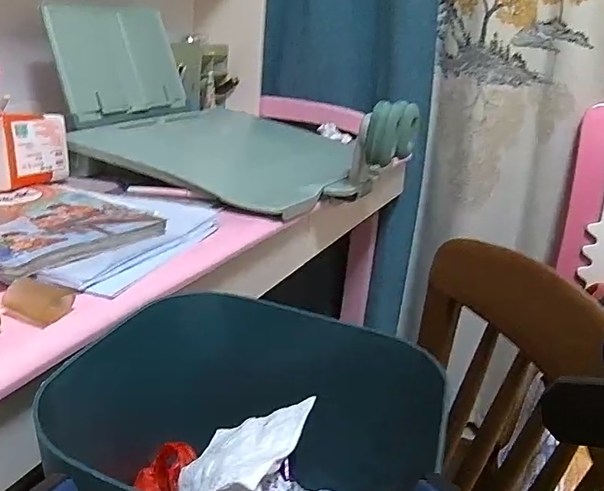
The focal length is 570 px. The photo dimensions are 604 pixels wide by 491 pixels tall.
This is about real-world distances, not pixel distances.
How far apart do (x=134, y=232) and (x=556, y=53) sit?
0.99m

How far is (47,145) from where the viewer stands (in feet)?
2.22

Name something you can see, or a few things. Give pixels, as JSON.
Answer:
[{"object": "dark teal bin", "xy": [244, 415]}]

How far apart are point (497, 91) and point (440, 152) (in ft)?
0.64

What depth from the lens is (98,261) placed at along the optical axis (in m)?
0.45

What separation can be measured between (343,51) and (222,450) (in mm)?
1067

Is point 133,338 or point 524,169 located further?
point 524,169

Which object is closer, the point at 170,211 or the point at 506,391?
the point at 506,391

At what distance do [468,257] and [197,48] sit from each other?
89.9 centimetres

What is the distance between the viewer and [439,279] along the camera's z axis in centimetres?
59.2

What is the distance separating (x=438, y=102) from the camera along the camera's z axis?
4.043 ft

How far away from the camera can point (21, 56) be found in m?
0.88

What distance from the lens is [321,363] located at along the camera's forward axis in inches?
16.91

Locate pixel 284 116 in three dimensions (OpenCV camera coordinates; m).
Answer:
(-0.037, -0.304, 1.328)

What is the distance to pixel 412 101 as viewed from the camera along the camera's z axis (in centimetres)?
122.8

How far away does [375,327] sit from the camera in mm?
1397

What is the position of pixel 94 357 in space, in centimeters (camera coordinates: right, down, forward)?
(-12.9, 6.8, 33.9)

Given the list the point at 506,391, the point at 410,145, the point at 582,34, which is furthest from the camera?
the point at 582,34
